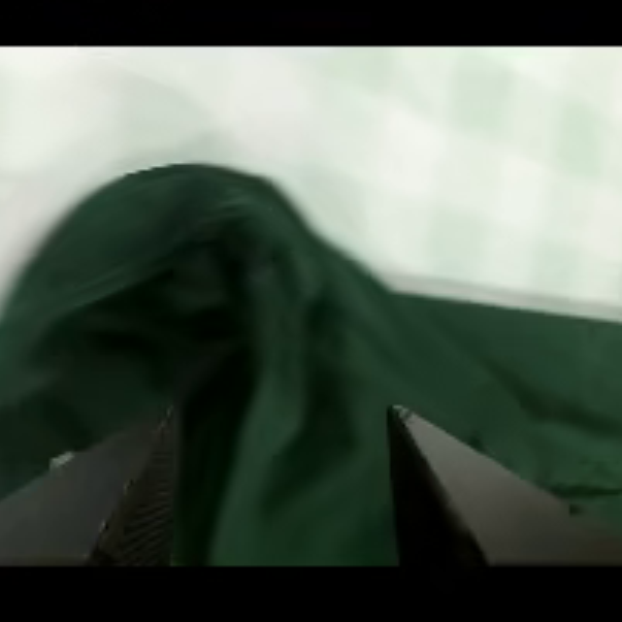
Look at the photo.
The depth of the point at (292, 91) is 31.4 centimeters.
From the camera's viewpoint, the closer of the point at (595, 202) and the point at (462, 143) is the point at (462, 143).
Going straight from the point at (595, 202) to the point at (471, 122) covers 11.0 centimeters.
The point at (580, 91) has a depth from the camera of 41.4 centimeters.
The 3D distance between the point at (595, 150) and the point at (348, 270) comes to 18.6 centimeters.
